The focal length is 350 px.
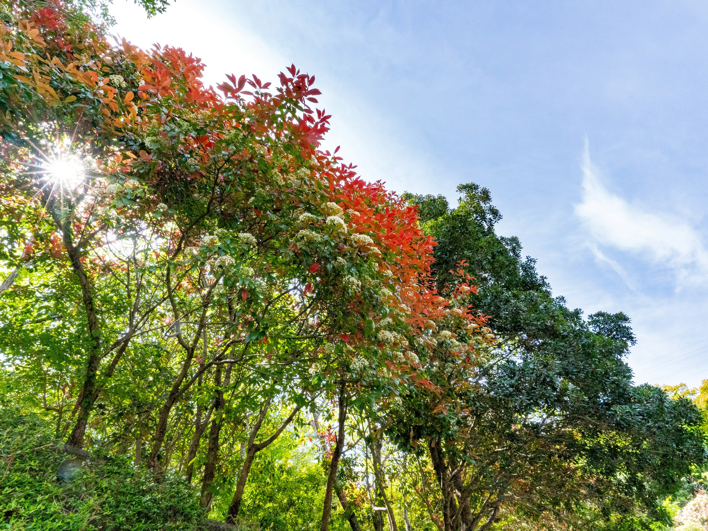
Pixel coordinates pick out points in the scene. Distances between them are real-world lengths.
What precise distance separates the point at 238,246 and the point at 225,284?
410mm

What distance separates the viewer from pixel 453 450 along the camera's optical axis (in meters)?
5.61

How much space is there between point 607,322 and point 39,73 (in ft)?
31.6

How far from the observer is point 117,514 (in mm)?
2668

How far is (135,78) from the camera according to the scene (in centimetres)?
335

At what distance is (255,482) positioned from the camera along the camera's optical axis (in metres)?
7.83

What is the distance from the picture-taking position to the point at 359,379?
336cm

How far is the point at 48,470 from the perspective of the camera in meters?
2.77

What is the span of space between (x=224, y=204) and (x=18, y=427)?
8.05 feet

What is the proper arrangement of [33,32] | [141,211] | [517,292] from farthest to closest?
[517,292], [141,211], [33,32]

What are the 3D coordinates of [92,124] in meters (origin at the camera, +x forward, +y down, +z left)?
(3.11, -1.20, 2.22)

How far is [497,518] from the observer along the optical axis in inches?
331

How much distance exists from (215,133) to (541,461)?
7135 millimetres

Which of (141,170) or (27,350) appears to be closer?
(141,170)

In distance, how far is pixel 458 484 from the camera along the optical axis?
6.81 meters

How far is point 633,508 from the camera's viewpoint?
6.09m

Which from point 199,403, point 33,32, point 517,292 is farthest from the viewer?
point 517,292

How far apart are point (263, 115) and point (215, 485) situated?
5376mm

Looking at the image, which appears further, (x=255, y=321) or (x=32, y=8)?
(x=32, y=8)

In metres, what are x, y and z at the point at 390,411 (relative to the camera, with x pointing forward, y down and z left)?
(5.25, 2.19, -0.56)

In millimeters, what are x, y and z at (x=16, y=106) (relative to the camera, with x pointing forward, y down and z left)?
(2646, -1144, 2416)

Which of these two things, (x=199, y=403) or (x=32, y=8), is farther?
(x=199, y=403)

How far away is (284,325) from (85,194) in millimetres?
2393
